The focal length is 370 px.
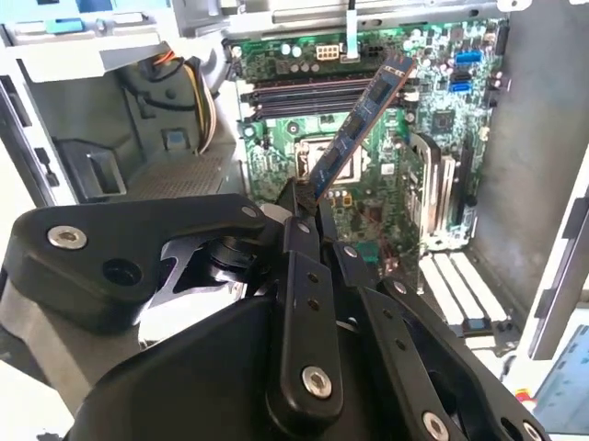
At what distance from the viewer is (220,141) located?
37.4 cm

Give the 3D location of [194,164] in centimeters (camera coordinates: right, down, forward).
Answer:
(-9.0, -5.0, 33.1)

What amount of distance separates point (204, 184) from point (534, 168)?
27.4cm

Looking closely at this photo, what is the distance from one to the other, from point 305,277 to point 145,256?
3.7 centimetres

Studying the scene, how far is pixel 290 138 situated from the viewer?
1.193 feet

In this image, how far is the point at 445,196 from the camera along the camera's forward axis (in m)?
0.382

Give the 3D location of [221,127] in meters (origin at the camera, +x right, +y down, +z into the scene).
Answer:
(-0.073, -0.093, 0.366)

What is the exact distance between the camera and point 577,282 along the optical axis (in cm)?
26.0

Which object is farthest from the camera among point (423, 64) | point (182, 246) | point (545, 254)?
point (423, 64)

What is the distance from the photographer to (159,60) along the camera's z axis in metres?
0.286

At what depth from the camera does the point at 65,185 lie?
221 mm

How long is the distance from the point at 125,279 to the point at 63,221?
0.017 meters

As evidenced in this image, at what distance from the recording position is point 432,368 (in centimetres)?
9.3

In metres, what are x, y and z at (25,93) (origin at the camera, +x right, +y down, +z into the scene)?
(-0.144, -0.068, 0.194)

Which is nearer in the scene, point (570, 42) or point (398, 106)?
point (570, 42)

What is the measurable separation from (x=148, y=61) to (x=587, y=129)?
0.314 meters

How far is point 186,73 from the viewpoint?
0.339m

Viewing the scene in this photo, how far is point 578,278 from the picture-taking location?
0.847 ft

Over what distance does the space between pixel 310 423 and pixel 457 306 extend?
34.5 centimetres

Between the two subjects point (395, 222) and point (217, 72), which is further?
point (395, 222)

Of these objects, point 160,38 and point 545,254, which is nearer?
point 160,38

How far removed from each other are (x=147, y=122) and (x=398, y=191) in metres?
0.269

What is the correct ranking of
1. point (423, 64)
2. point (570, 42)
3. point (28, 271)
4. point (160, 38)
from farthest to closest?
point (423, 64) → point (570, 42) → point (160, 38) → point (28, 271)
